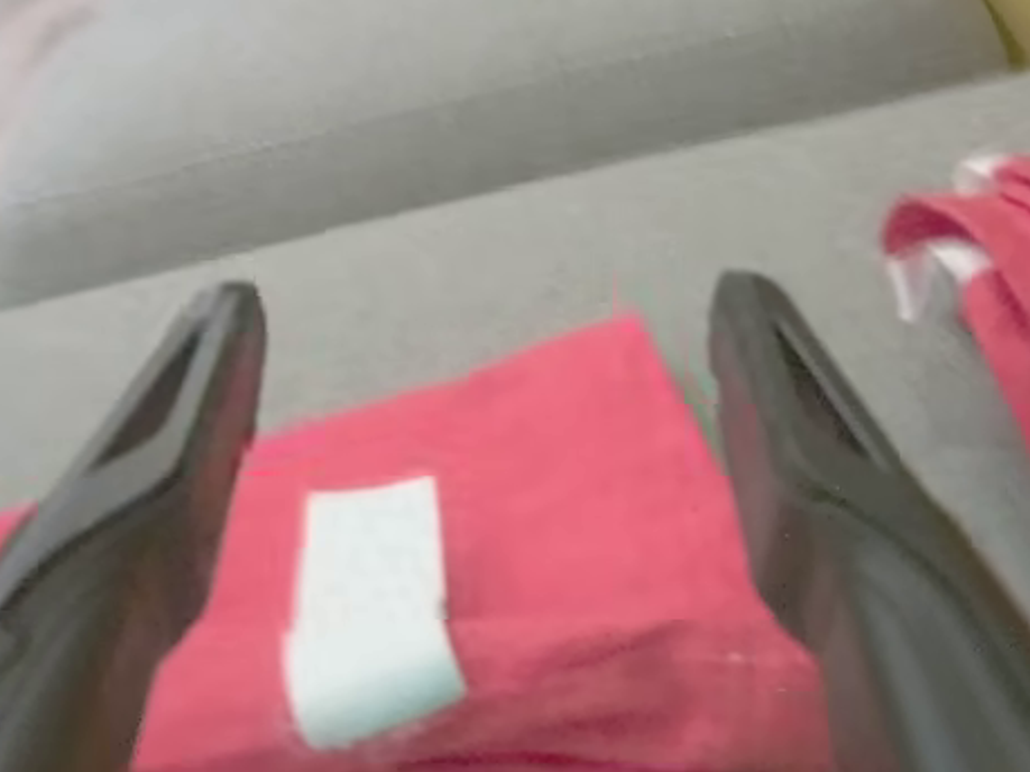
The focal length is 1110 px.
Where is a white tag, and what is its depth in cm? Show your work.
Pixel: (373, 676)
Edges: (292, 625), (446, 603)
Size in the image = √((446 - 292)² + (625 - 603)²) = 156 px
True size ≈ 2.5 cm
Distance = focal length · true size / size in the image = 1110 · 2.5 / 156 = 17.8 cm
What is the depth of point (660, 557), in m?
0.195
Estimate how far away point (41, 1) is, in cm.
223.0
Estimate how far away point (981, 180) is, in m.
0.227
